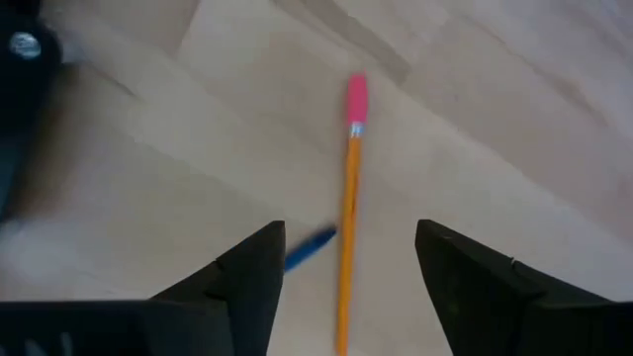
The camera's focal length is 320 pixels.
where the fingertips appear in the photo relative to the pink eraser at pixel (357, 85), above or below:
below
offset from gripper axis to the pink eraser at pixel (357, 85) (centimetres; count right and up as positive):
(0.9, 4.5)
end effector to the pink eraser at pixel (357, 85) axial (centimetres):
7.8
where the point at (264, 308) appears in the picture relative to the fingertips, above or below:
below
